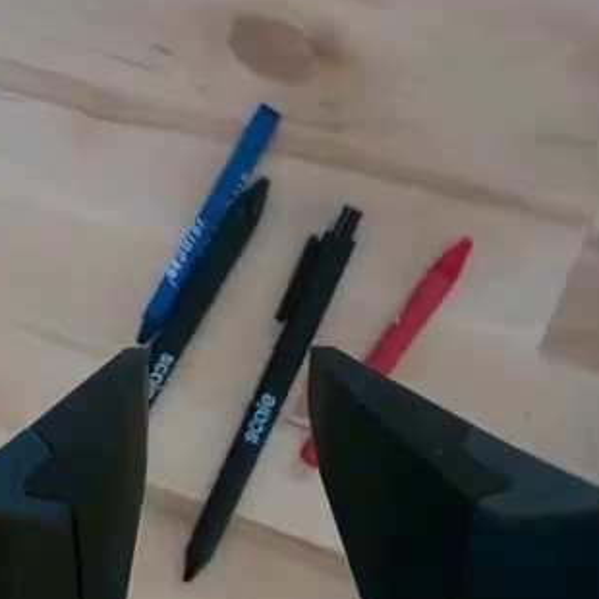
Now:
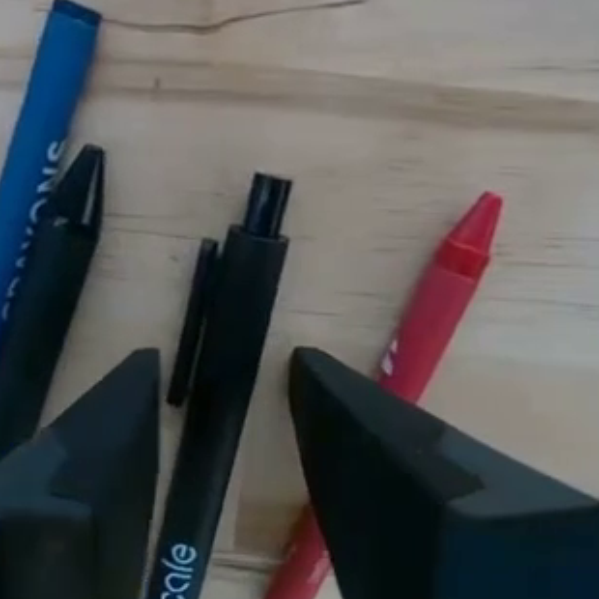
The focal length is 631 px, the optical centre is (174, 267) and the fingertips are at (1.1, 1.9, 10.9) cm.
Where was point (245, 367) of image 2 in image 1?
[319, 308]
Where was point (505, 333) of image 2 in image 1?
[467, 316]
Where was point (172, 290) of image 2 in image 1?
[290, 257]
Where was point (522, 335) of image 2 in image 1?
[477, 318]
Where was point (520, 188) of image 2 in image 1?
[485, 236]
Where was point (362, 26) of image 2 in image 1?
[414, 139]
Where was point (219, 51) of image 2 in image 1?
[337, 140]
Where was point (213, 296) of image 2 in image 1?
[308, 268]
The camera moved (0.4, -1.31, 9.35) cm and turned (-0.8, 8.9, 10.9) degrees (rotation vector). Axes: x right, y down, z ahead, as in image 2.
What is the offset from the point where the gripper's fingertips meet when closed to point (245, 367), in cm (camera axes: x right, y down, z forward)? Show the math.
Match in image 1: (319, 308)
Lens distortion: small
Corrected for the turn = (319, 308) rotated by (0.8, -8.9, -10.9) degrees = (223, 280)
Shift in y = 280 - 367 = -87 px
Pixels from centre = 280 - 267 = 13 px
Depth = (focal length * move down - pixels from centre * move ahead) / shift = (631 * (-1.31) - 13 * 9.35) / (-87) = (-826.61 - 121.55) / (-87) = -948.16 / (-87) = 10.9 cm
Right of the camera = (x - centre x) * depth / focal length = (245 - 174) * 10.9 / 631 = 1.2 cm
Down from the camera = (y - centre y) * depth / focal length = (367 - 267) * 10.9 / 631 = 1.7 cm
From the fingertips = (right, down, depth) - fingertips = (1.2, 1.7, 10.9) - (1.1, 1.9, 10.9) = (0.1, -0.2, 0.0) cm
Is that point where the fingertips would close? yes
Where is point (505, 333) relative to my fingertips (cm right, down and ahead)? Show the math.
Match in image 1: (467, 316)
Lens distortion: small
Corrected for the turn = (467, 316) rotated by (0.8, -8.9, -10.9) degrees = (358, 261)
Shift in x = 358 - 505 = -147 px
Pixels from centre = 358 - 174 = 184 px
Depth = (focal length * move right - pixels from centre * move ahead) / shift = (631 * 0.4 - 184 * 9.35) / (-147) = (252.4 - 1720.4) / (-147) = -1468 / (-147) = 10.0 cm
Right of the camera = (x - centre x) * depth / focal length = (505 - 174) * 10.0 / 631 = 5.2 cm
Down from the camera = (y - centre y) * depth / focal length = (333 - 267) * 10.0 / 631 = 1.0 cm
From the fingertips = (right, down, depth) - fingertips = (5.2, 1.0, 10.0) - (1.1, 1.9, 10.9) = (4.1, -0.9, -0.9) cm
Is that point where the fingertips would close? maybe
